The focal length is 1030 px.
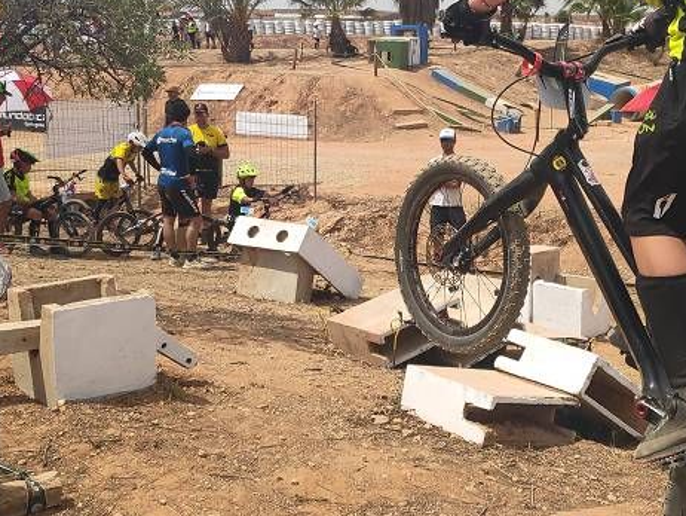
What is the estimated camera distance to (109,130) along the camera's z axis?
24.5m

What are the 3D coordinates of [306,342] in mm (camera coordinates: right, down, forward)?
(-297, 711, 8885)

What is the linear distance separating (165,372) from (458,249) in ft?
11.1

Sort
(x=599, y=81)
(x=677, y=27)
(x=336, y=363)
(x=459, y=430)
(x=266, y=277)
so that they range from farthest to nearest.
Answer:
(x=599, y=81), (x=266, y=277), (x=336, y=363), (x=459, y=430), (x=677, y=27)

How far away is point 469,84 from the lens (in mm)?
43897

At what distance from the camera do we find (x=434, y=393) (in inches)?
262

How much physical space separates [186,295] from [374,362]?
12.2 ft

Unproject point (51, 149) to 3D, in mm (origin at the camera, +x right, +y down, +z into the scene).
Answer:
(-6505, -2459, 23781)

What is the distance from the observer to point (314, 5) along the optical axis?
52.4 metres

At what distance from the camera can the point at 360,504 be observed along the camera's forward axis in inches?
206

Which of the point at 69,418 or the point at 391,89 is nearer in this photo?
the point at 69,418

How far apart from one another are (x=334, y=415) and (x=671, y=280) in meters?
3.75

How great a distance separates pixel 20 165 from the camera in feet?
48.9

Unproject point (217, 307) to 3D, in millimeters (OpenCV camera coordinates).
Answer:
(-1229, 476, 10460)

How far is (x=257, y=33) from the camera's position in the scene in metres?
63.7

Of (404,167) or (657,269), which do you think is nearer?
(657,269)

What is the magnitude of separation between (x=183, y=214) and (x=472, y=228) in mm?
10131

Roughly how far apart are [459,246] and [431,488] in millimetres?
1765

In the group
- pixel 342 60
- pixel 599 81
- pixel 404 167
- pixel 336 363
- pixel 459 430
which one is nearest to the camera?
pixel 459 430

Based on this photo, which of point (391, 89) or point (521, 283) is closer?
point (521, 283)

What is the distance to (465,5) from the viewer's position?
354 cm

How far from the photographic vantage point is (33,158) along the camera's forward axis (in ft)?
49.5

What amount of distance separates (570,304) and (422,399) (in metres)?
3.31
